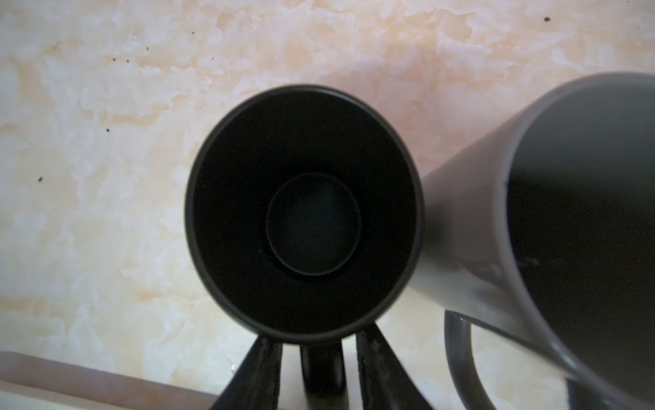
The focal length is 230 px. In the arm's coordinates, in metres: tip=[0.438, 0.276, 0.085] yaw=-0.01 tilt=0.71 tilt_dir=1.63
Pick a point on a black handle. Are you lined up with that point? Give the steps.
Black handle: at (321, 359)
Spot straight below the gripper: (315, 325)
Error right in the picture ~ 0.002 m
Error up in the picture ~ -0.009 m
Picture right, in the arm's axes = (cos(yaw), sin(yaw)) = (cos(-0.01), sin(-0.01)) = (1.000, -0.010)
Picture up, in the arm's axes = (-sin(yaw), cos(yaw)) = (0.010, 1.000)
Move = error right * picture right + error up * picture up = 0.002 * (1.000, -0.010) + (-0.009) * (0.010, 1.000) = (0.002, -0.009) m
Target = tip + move = (0.438, 0.276) + (0.002, -0.009) = (0.440, 0.267) m
Length of the move = sqrt(0.002**2 + (-0.009)**2) = 0.009 m
Lined up (within 0.02 m)? 0.009 < 0.02, so yes
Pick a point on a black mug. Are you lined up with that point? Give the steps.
Black mug: at (303, 207)
Spot straight below the gripper: (315, 325)
Error right in the picture ~ -0.012 m
Error up in the picture ~ 0.057 m
Picture right, in the arm's axes = (cos(yaw), sin(yaw)) = (cos(-0.01), sin(-0.01)) = (1.000, -0.010)
Picture up, in the arm's axes = (-sin(yaw), cos(yaw)) = (0.010, 1.000)
Move = error right * picture right + error up * picture up = -0.012 * (1.000, -0.010) + 0.057 * (0.010, 1.000) = (-0.011, 0.057) m
Target = tip + move = (0.438, 0.276) + (-0.011, 0.057) = (0.427, 0.333) m
Length of the move = sqrt((-0.011)**2 + 0.057**2) = 0.058 m
Lined up (within 0.02 m)? 0.058 >= 0.02, so no
